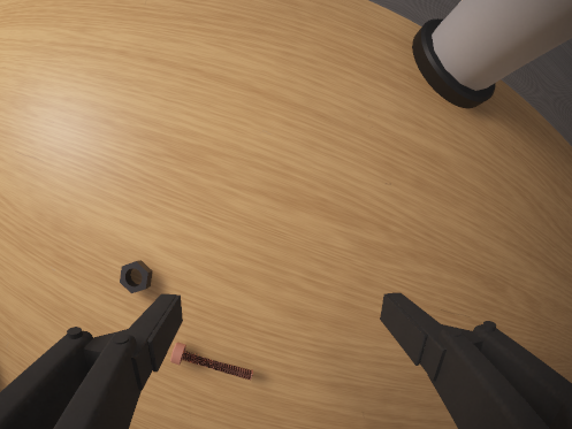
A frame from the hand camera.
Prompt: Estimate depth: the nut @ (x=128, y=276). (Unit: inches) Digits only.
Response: 6.8

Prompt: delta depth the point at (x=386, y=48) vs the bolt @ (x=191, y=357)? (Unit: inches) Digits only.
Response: 1.9

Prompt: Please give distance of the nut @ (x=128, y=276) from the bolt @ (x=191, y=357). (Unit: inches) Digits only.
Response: 2.7

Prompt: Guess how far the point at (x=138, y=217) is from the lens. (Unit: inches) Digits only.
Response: 7.2

